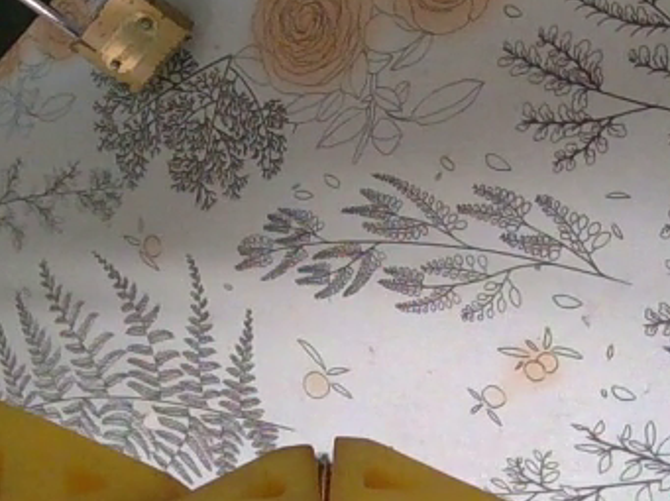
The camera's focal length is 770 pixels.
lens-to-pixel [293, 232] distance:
22 cm
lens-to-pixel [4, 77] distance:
29 cm
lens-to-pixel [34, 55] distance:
28 cm
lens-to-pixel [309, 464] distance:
9 cm
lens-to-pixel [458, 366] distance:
20 cm
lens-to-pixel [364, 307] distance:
21 cm
